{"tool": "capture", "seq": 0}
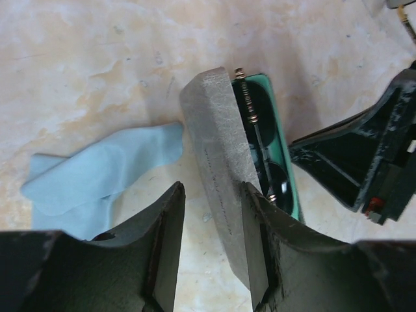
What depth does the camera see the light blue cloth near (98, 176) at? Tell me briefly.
Depth: 0.194 m.
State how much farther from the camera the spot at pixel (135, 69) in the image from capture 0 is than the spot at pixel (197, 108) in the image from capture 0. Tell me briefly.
Just about 0.037 m.
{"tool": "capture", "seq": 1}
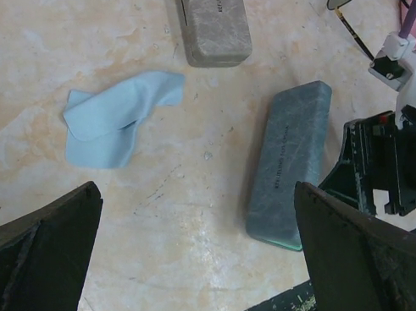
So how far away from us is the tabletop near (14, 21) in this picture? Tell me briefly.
Roughly 0.294 m.
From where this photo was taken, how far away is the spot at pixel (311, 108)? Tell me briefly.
It's 0.332 m away.
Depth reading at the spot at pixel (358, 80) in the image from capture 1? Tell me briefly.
The depth is 0.471 m.
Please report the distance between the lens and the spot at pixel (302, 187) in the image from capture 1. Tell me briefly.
It's about 0.142 m away.
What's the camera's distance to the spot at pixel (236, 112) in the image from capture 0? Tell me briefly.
I'd estimate 0.157 m.
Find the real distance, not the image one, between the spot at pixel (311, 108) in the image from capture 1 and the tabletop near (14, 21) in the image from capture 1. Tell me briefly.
Approximately 0.294 m.
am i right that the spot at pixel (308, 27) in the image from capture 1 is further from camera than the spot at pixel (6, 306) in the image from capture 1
Yes.
